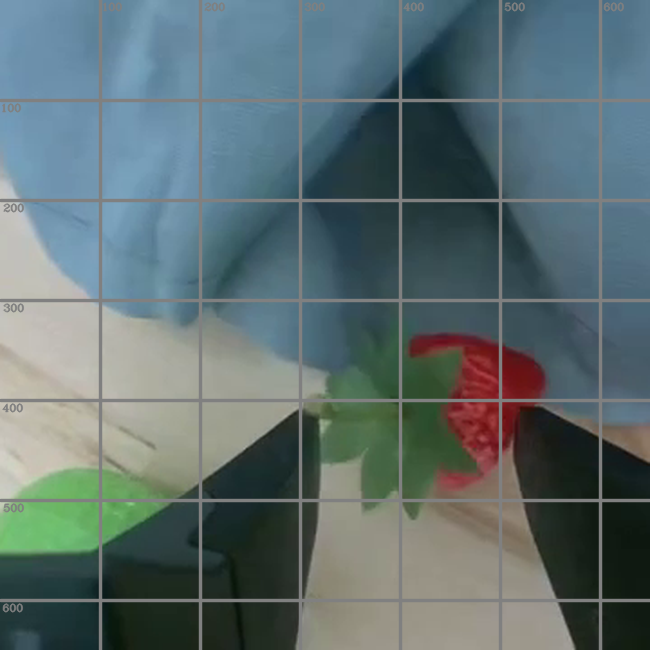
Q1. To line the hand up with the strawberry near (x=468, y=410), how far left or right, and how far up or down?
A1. 10 mm to the right and 1 mm up in the gripper's frame.

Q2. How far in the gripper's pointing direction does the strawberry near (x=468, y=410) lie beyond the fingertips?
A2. 5 mm or so.

